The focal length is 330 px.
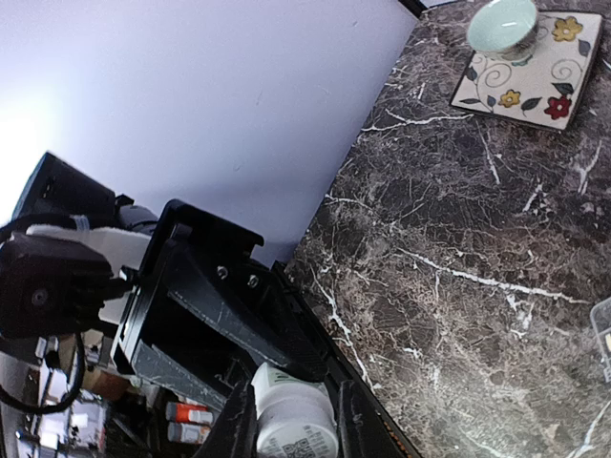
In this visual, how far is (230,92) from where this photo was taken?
0.596 metres

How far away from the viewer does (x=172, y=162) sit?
601 mm

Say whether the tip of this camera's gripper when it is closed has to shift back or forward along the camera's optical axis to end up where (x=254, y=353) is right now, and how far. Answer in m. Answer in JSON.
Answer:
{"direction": "forward", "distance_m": 0.025}

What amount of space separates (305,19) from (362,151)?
1.017 feet

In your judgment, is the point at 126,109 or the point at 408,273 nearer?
the point at 408,273

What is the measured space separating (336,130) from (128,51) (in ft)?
1.521

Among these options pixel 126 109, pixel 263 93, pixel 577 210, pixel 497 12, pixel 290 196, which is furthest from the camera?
pixel 290 196

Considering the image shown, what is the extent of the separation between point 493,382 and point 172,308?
12.51 inches

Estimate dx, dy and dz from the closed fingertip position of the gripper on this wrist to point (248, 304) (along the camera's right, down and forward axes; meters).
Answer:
(-0.024, -0.015, 0.065)

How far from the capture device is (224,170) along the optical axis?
0.643 meters

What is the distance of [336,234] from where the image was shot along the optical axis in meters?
0.608

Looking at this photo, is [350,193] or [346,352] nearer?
[346,352]

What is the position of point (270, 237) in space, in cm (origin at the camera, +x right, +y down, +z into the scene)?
(-5.8, 1.6, 72.4)

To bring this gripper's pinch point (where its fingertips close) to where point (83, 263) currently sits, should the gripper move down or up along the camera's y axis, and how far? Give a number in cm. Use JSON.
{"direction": "up", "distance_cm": 3.9}

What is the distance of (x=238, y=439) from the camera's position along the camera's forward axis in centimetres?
6.3

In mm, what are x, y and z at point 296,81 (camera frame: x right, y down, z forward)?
(-1, -307, 631)

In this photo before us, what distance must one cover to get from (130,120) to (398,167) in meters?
0.499

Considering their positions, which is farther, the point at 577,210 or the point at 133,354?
the point at 577,210

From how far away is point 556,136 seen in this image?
0.295 m

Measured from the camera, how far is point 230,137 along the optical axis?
62.6 centimetres

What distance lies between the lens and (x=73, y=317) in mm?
106

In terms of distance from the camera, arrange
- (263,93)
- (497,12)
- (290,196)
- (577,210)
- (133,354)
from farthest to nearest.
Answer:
(290,196)
(263,93)
(497,12)
(577,210)
(133,354)

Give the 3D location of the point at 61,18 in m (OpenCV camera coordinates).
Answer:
(-0.446, -0.401, 0.418)

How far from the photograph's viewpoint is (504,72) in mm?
373

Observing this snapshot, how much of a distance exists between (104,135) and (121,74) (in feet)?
0.392

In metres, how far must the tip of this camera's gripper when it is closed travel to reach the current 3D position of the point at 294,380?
0.015

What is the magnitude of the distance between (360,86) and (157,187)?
19.18 inches
